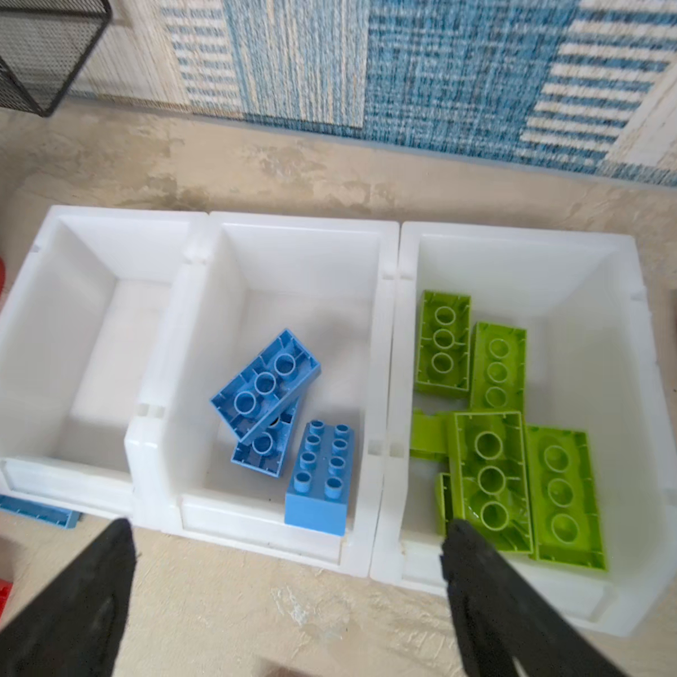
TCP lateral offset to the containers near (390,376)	Right by 5.3 cm
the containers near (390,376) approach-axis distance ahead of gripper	9.9 cm
